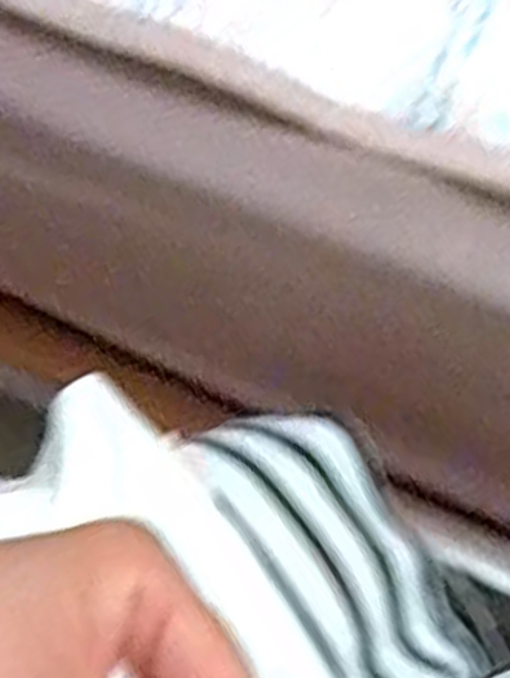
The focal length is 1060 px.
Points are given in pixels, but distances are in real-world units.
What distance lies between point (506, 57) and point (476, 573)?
209 mm

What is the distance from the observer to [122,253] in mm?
439

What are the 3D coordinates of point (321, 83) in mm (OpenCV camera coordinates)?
(21, -81, 333)

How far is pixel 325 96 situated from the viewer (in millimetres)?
332

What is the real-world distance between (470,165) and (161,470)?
13.3cm

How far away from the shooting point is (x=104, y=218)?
42.3 centimetres

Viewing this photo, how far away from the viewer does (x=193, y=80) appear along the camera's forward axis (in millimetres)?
342

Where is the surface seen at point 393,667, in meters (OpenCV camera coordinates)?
(0.043, 0.101, 0.333)

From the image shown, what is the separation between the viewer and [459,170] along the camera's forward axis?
1.036 feet

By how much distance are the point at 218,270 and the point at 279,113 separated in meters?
0.088

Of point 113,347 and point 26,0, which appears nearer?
point 26,0

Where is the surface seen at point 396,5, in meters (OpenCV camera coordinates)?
(0.046, -0.108, 0.336)

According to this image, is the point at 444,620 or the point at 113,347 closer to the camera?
the point at 444,620

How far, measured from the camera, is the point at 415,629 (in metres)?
0.342

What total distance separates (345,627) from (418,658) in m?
0.028

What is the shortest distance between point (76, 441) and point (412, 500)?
0.494 feet

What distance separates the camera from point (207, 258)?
0.405m

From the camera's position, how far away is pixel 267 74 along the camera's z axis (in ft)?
1.103

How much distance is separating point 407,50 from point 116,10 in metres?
0.098

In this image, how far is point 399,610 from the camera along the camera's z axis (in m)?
0.340
